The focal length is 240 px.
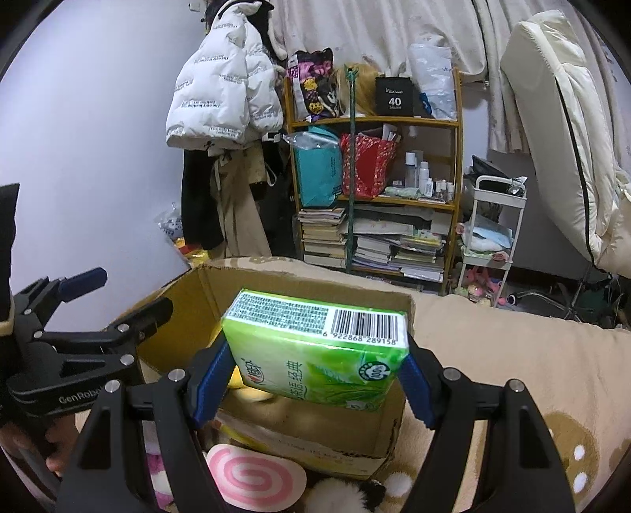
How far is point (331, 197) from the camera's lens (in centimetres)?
96.7

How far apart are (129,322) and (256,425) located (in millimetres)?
93

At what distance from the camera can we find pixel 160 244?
105.0cm

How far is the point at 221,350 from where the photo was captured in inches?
3.53

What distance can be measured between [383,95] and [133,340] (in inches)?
38.80

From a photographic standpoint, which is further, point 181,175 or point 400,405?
point 181,175

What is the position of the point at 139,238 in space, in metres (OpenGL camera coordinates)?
(-0.834, 0.110, -0.943)

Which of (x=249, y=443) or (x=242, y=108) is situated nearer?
(x=249, y=443)

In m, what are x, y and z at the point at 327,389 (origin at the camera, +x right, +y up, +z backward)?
(0.006, -0.057, -0.098)

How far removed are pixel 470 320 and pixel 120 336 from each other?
1.346ft

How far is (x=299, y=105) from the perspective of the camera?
2.754 feet

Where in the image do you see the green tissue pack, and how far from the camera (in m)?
[316,347], 0.086 m

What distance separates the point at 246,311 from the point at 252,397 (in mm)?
190

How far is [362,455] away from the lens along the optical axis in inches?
3.65

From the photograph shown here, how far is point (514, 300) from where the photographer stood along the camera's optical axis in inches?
32.84

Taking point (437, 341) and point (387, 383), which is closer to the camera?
point (387, 383)

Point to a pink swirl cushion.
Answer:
[256,480]

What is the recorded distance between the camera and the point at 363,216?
1022mm

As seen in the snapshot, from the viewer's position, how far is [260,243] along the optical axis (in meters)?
1.112
